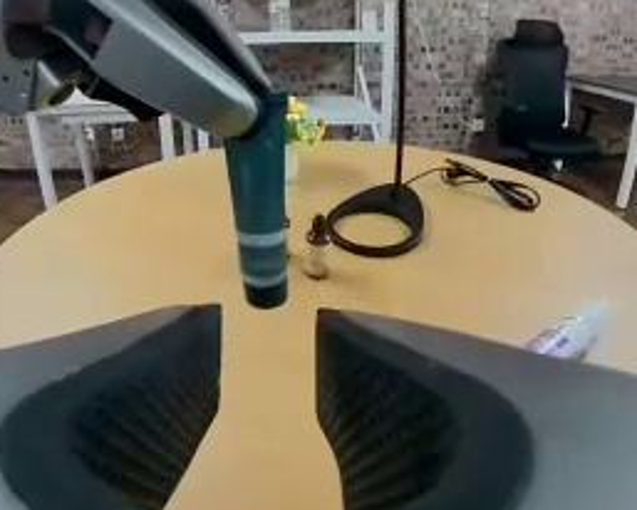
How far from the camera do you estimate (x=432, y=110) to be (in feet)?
7.999

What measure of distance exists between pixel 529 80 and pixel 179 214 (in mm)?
2331

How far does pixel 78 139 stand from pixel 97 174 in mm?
379

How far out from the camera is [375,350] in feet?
0.345

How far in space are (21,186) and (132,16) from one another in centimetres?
311.1

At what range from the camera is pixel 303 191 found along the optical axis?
2.263 feet

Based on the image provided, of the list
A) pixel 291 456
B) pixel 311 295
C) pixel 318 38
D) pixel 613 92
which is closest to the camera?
pixel 291 456

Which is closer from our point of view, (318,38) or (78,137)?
(318,38)

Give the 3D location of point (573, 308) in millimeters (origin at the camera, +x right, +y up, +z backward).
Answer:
(295, -78, -419)

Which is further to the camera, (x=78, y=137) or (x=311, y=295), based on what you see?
(x=78, y=137)

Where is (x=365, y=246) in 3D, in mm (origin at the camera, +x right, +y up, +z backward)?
(64, 11, -521)

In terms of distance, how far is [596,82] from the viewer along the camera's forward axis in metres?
2.113

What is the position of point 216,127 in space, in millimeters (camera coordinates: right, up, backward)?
(-43, 52, -147)

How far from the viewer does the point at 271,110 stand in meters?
0.155

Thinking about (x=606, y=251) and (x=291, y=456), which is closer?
(x=291, y=456)

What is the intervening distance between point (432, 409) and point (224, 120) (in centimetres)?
12.5

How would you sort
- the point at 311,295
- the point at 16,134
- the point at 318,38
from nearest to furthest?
the point at 311,295 < the point at 318,38 < the point at 16,134

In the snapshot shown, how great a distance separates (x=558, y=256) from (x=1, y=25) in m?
0.630

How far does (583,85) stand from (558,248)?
97.50 inches

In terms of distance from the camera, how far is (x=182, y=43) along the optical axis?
129mm

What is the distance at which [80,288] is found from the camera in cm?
42.7

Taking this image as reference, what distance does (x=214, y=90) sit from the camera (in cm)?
13.4

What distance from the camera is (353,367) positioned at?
11.5 centimetres
